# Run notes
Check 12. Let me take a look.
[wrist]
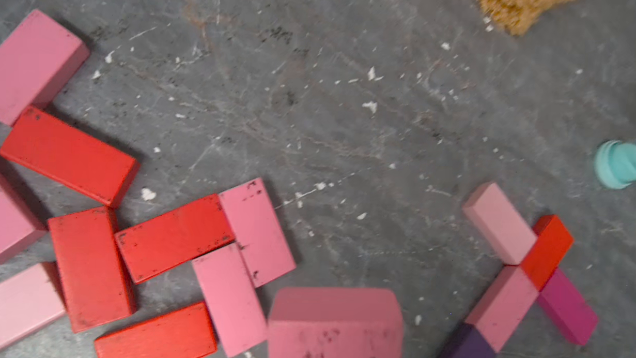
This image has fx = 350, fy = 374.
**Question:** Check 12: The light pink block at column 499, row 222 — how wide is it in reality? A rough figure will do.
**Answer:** roughly 34 mm

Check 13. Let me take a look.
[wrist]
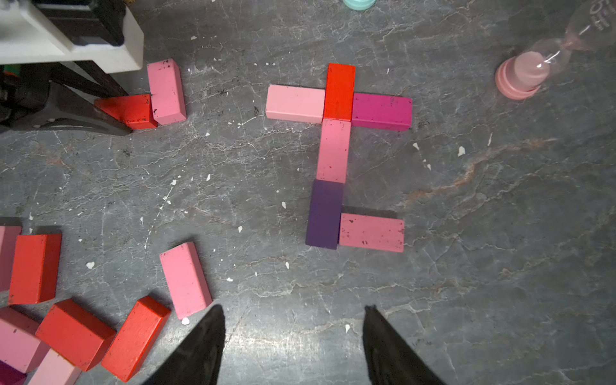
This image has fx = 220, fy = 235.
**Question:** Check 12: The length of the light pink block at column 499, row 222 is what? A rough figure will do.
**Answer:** roughly 64 mm

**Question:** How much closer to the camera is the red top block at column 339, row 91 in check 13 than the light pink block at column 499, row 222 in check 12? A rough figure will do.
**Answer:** 52 mm

